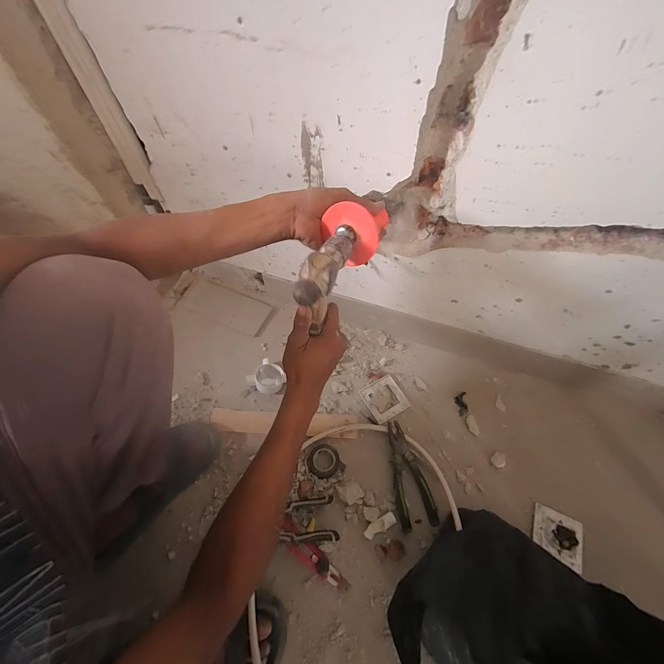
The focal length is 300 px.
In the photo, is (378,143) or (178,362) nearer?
(378,143)

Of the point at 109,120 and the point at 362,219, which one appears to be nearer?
the point at 362,219

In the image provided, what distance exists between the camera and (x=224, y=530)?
0.338 m

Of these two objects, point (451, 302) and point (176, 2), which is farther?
point (451, 302)

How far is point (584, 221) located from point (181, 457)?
0.781 metres

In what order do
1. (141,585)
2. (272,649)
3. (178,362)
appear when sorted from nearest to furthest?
1. (272,649)
2. (141,585)
3. (178,362)

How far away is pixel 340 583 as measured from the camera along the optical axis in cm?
50.6

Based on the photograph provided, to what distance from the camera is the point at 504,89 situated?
1.047 feet

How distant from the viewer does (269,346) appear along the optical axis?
73.7 centimetres

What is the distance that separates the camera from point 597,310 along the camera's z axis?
509 millimetres

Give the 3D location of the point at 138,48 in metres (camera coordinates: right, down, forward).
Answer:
(-0.260, -0.382, 0.402)

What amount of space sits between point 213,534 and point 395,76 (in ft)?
1.855

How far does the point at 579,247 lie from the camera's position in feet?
1.431

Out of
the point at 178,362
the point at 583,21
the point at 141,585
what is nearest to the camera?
the point at 583,21

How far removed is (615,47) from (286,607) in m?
0.813

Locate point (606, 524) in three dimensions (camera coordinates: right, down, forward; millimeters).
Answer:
(510, 358, 554)

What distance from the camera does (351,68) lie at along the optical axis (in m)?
0.346

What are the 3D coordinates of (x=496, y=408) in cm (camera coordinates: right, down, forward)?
(37.1, 17.3, 67.4)

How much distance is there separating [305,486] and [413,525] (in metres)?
0.211

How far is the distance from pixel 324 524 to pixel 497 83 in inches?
27.10

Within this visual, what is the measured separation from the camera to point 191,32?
1.193 feet

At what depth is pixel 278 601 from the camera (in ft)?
1.599

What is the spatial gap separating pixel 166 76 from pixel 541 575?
0.849 metres
